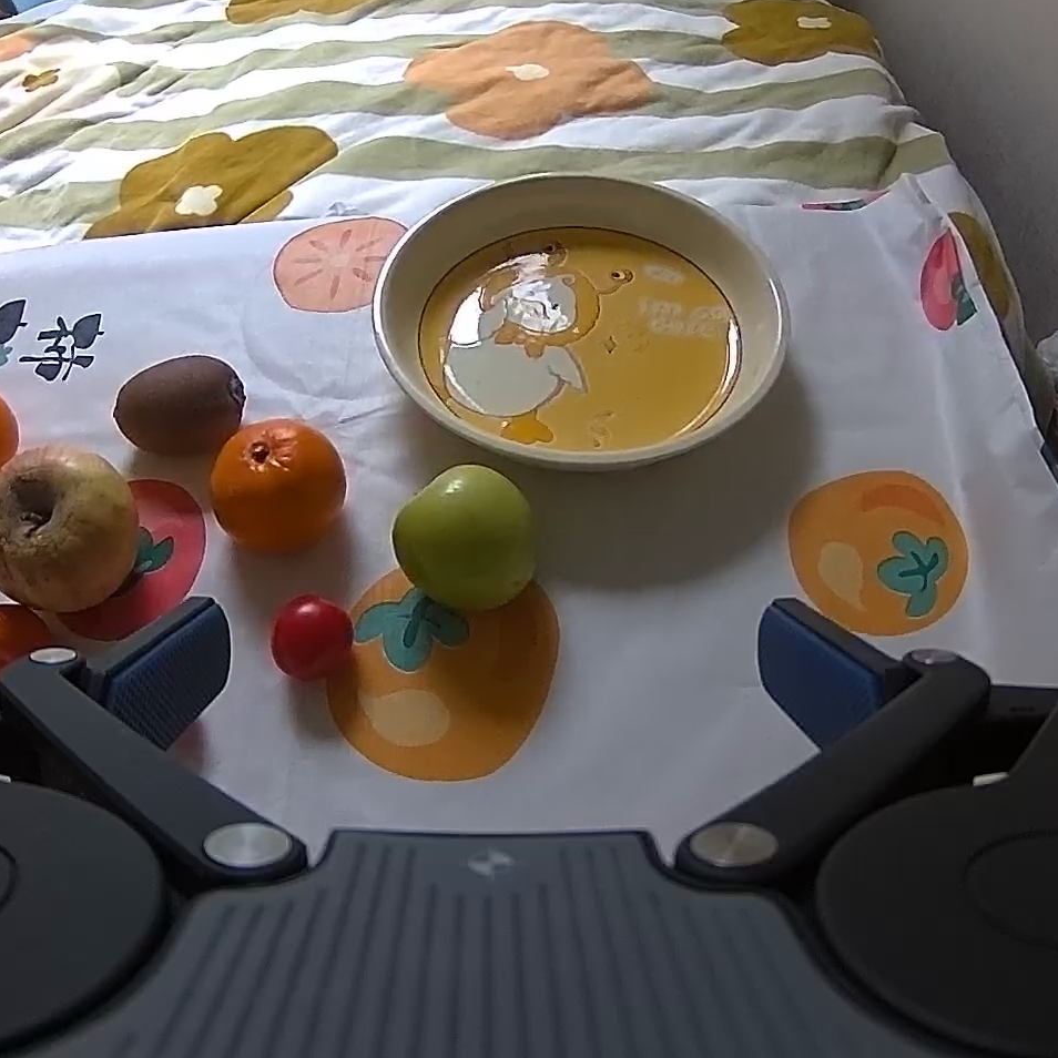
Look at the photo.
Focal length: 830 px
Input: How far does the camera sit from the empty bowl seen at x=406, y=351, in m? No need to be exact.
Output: Maybe 0.40 metres.
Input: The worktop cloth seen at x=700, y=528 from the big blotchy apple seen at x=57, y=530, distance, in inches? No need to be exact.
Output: Around 11 inches.
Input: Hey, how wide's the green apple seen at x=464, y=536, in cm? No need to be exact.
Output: Best guess: 6 centimetres.
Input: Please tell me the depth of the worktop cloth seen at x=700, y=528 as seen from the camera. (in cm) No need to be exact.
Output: Somewhere near 35 centimetres.
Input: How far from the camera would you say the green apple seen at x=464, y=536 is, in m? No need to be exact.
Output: I'd say 0.31 metres.
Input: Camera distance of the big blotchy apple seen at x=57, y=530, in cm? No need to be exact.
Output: 30 centimetres from the camera.
